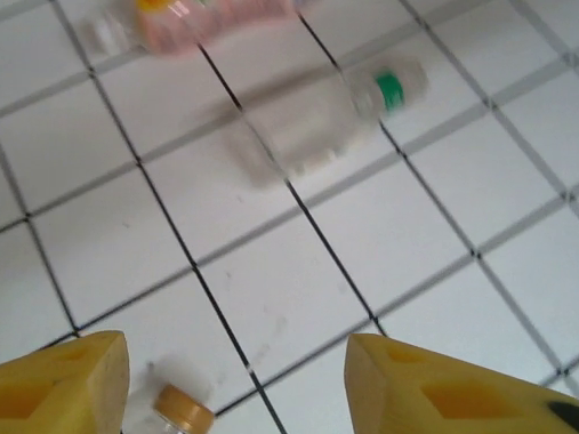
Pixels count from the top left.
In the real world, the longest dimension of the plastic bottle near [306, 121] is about 6.4 inches.
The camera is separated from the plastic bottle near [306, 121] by 15.5 inches.
